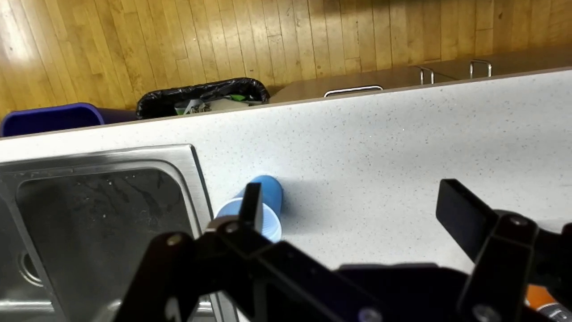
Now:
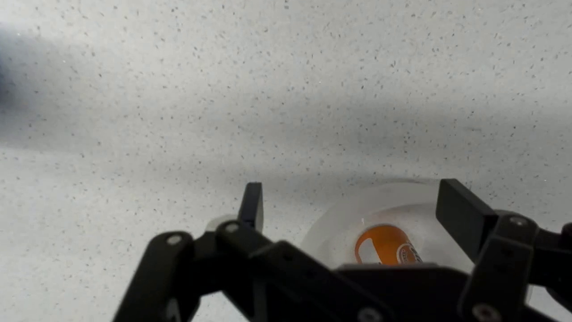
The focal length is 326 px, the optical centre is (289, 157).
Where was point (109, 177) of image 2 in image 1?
[336, 243]
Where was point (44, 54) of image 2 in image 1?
[305, 188]
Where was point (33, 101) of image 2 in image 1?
[299, 210]
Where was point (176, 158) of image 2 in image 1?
[373, 229]
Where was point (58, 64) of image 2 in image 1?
[311, 191]
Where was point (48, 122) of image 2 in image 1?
[306, 219]
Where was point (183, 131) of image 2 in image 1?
[376, 213]
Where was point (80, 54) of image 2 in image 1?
[321, 185]
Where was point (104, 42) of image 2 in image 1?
[333, 177]
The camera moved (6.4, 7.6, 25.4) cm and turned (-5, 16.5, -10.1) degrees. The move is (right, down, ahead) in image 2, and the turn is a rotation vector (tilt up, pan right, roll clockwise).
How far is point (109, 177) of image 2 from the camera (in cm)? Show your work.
Same point in image 1: (336, 243)
Lens distortion: small
Without the rotation = (336, 243) rotated by (5, -16.5, 10.1) degrees = (229, 212)
Disparity in x = 229 − 109 = 120 px
Pixels from centre = 229 − 289 = -60 px
Depth = (focal length × move right − pixels from centre × move ahead) / disparity = (326 × 6.4 − (-60) × 25.4) / 120 = (2086.4 − (-1524)) / 120 = 3610.4 / 120 = 30.1 cm
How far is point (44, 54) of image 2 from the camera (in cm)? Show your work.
Same point in image 1: (305, 188)
Lens distortion: small
Without the rotation = (305, 188) rotated by (5, -16.5, 10.1) degrees = (207, 154)
Disparity in x = 207 − 44 = 163 px
Pixels from centre = 207 − 289 = -82 px
Depth = (focal length × move right − pixels from centre × move ahead) / disparity = (326 × 6.4 − (-82) × 25.4) / 163 = (2086.4 − (-2082.8)) / 163 = 4169.2 / 163 = 25.6 cm
